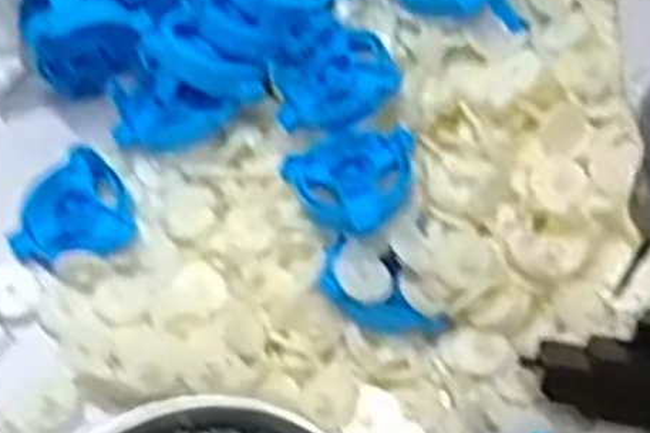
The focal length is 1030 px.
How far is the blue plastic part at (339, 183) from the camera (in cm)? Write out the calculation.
Endpoints: (281, 173), (413, 173)
Physical size: about 5.3 cm
Size in the image = 413 - 281 = 132 px
Depth = focal length * physical size / size in the image = 1030 * 5.3 / 132 = 41.4 cm
